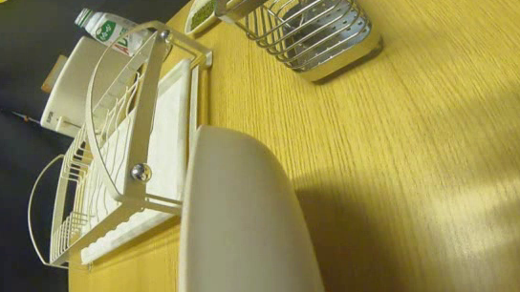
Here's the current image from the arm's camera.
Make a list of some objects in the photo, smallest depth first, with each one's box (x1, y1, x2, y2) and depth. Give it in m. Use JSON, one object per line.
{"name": "white dish rack", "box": [28, 22, 211, 268], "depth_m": 0.255}
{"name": "bottle with green label", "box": [75, 8, 154, 55], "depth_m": 0.402}

